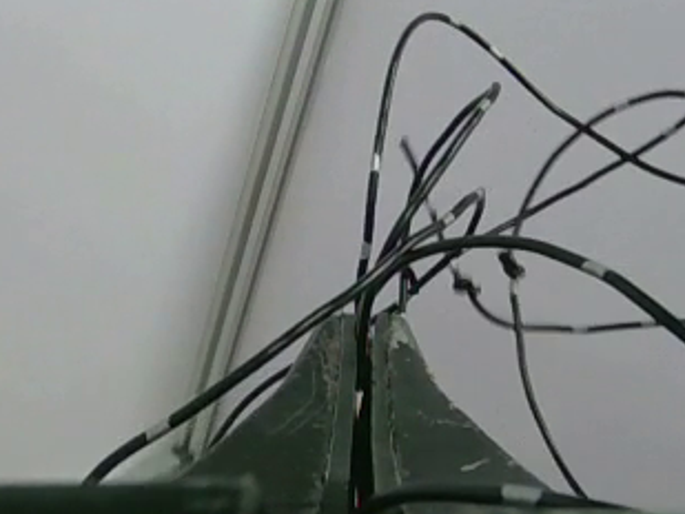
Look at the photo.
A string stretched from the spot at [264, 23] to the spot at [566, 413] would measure 40.2 centimeters.
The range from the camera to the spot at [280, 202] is 80.2 centimeters.
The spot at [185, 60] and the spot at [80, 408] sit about 30.9 centimeters from each other.
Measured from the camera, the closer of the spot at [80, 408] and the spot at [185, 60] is the spot at [185, 60].
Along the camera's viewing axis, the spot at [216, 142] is 72.1 centimeters out.
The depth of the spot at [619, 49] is 62.7 centimeters.
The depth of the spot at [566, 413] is 70.7 centimeters.
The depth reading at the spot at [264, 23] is 70.1 centimeters.
